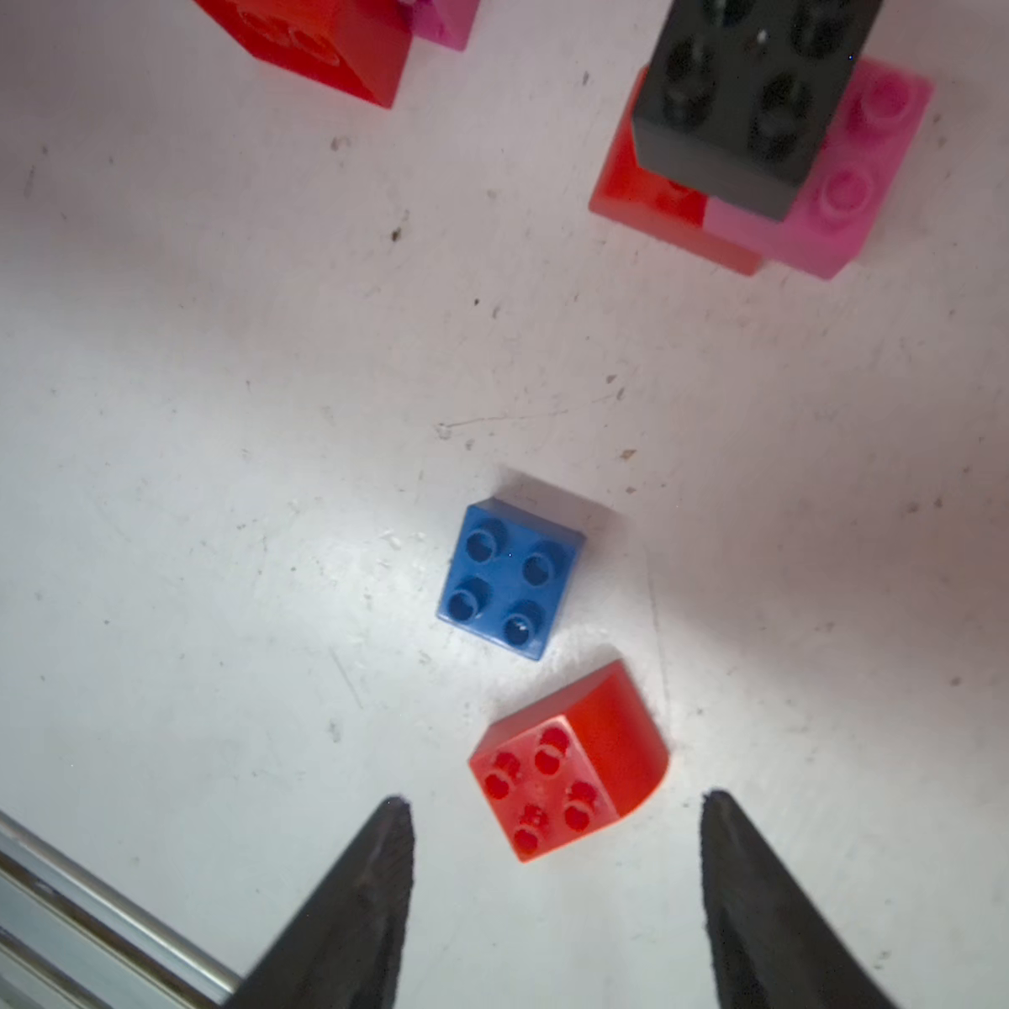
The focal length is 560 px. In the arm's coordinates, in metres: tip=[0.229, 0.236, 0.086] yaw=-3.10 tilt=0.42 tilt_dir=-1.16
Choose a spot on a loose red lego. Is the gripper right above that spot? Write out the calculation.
Loose red lego: at (568, 765)
Going straight down, the gripper lands at: (605, 671)
Error right in the image ≈ -0.009 m
Error up in the image ≈ -0.022 m
Image right, in the arm's axes = (cos(yaw), sin(yaw)) = (cos(-3.10), sin(-3.10)) = (-0.999, -0.042)
Image up, in the arm's axes = (-sin(yaw), cos(yaw)) = (0.042, -0.999)
Move = error right * image right + error up * image up = -0.009 * (-0.999, -0.042) + (-0.022) * (0.042, -0.999) = (0.008, 0.022) m
New position = tip + move = (0.229, 0.236) + (0.008, 0.022) = (0.237, 0.258) m
Length of the move = sqrt(0.008^2 + 0.022^2) = 0.023 m
Lined up (within 0.02 m)? 0.023 >= 0.02, so no
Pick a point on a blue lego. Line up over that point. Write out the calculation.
Blue lego: at (513, 575)
Going straight down, the gripper lands at: (605, 671)
Error right in the image ≈ -0.024 m
Error up in the image ≈ 0.028 m
Image right, in the arm's axes = (cos(yaw), sin(yaw)) = (cos(-3.10), sin(-3.10)) = (-0.999, -0.042)
Image up, in the arm's axes = (-sin(yaw), cos(yaw)) = (0.042, -0.999)
Move = error right * image right + error up * image up = -0.024 * (-0.999, -0.042) + 0.028 * (0.042, -0.999) = (0.025, -0.027) m
New position = tip + move = (0.229, 0.236) + (0.025, -0.027) = (0.254, 0.209) m
Length of the move = sqrt(0.025^2 + (-0.027)^2) = 0.037 m
Lined up before the move (within 0.02 m)? 0.037 >= 0.02, so no
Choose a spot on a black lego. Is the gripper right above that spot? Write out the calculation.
Black lego: at (742, 88)
Going straight down, the gripper lands at: (605, 671)
Error right in the image ≈ 0.028 m
Error up in the image ≈ 0.118 m
Image right, in the arm's axes = (cos(yaw), sin(yaw)) = (cos(-3.10), sin(-3.10)) = (-0.999, -0.042)
Image up, in the arm's axes = (-sin(yaw), cos(yaw)) = (0.042, -0.999)
Move = error right * image right + error up * image up = 0.028 * (-0.999, -0.042) + 0.118 * (0.042, -0.999) = (-0.023, -0.119) m
New position = tip + move = (0.229, 0.236) + (-0.023, -0.119) = (0.206, 0.117) m
Length of the move = sqrt((-0.023)^2 + (-0.119)^2) = 0.121 m
Lined up (within 0.02 m)? 0.121 >= 0.02, so no
